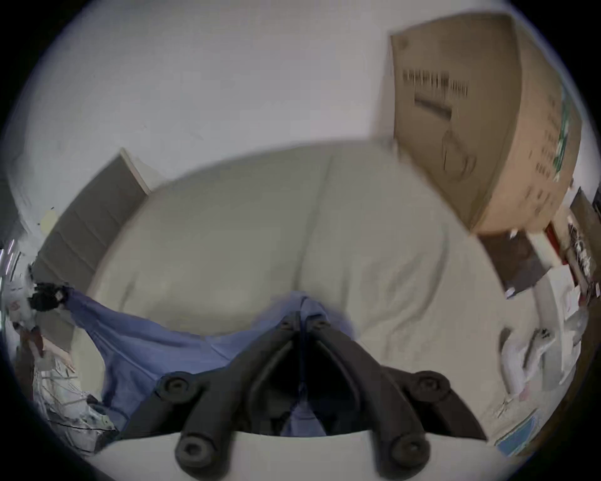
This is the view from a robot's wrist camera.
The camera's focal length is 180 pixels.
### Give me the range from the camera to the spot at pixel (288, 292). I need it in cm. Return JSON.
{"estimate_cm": 28.7}

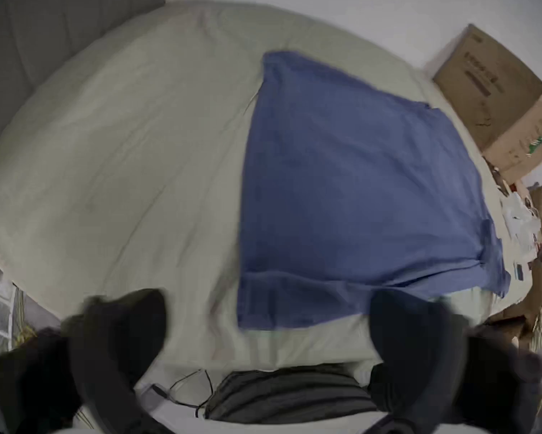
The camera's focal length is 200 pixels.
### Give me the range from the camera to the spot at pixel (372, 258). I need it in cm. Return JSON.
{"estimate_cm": 20.9}

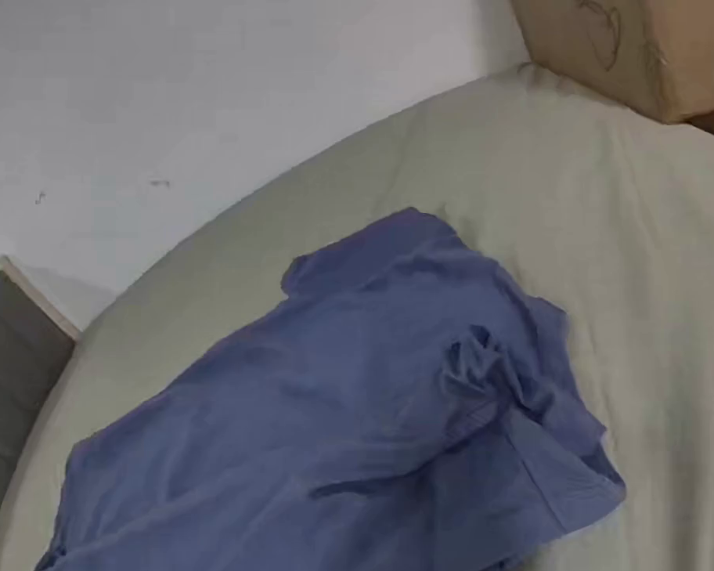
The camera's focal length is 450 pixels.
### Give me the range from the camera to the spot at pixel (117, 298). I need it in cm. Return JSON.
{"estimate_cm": 126.9}

